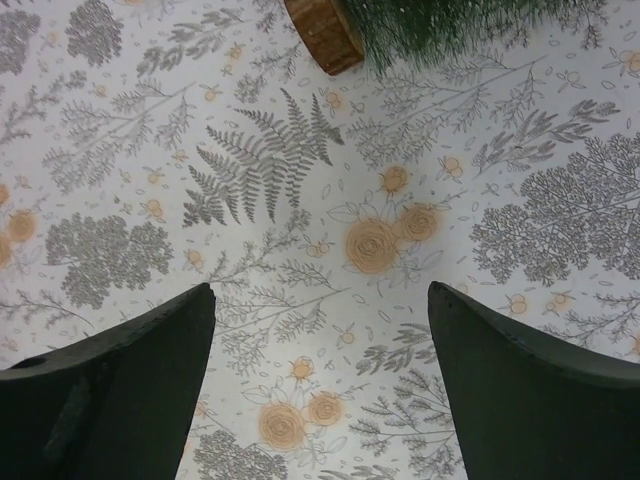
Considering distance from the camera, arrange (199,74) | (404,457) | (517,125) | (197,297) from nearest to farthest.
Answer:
1. (197,297)
2. (517,125)
3. (404,457)
4. (199,74)

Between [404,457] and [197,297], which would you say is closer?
[197,297]

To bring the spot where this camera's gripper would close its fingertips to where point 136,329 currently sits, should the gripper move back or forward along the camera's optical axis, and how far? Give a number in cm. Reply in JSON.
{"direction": "back", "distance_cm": 5.2}

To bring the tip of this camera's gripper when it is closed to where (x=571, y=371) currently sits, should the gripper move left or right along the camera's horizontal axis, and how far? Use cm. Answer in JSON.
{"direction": "right", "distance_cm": 4.4}

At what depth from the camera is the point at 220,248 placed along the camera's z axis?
1.107 ft

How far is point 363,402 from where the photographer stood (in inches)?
12.60

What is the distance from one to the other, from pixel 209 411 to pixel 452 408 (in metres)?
0.28

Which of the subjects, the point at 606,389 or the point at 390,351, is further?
the point at 390,351

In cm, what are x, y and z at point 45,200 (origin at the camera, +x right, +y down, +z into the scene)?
(-26.3, -4.1, 36.6)

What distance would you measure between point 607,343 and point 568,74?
0.20 metres

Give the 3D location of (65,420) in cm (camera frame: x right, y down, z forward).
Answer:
(-4.3, 2.9, 6.4)

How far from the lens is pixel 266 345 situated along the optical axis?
33.3 centimetres

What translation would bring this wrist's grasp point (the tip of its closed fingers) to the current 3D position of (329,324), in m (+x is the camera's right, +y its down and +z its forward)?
(0.006, 0.047, 0.174)

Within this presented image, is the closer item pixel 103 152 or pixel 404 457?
pixel 404 457

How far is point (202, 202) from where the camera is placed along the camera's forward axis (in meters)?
0.34

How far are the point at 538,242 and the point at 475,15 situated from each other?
0.589 ft

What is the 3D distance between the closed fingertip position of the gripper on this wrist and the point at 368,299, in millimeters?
174

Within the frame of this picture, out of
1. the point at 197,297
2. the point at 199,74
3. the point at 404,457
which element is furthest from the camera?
the point at 199,74

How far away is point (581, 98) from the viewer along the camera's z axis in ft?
0.94

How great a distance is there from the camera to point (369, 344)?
0.32 meters

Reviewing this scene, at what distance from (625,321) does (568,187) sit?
0.11 metres

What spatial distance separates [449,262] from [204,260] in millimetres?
205

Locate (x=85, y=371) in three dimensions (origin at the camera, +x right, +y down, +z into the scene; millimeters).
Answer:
(-44, 23, 71)

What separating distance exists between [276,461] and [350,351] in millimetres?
118

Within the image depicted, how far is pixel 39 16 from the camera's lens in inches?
14.26

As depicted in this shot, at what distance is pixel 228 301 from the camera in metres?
0.34

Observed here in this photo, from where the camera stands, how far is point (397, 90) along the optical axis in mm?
308
